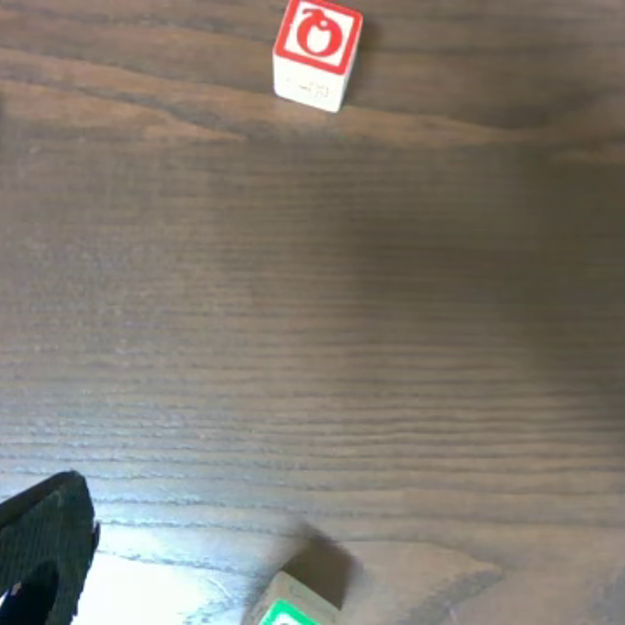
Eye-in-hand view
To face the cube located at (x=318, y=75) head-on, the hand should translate 17 mm left and 63 mm up.
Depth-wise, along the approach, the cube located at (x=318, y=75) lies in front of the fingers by 169 mm.
